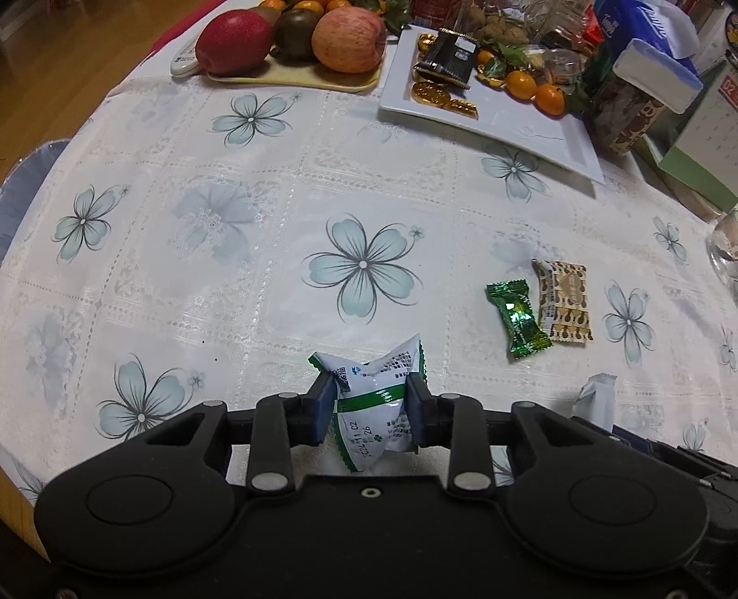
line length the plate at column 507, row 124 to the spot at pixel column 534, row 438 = 13.7 inches
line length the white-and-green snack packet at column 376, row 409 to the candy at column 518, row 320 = 5.2 inches
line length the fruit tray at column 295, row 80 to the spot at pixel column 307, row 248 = 8.0 inches
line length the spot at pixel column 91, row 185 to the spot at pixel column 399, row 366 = 12.5 inches
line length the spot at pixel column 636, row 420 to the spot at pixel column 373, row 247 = 10.8 inches
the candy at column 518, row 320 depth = 8.9 inches
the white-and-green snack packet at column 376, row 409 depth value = 5.8 inches
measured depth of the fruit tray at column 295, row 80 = 11.6 inches
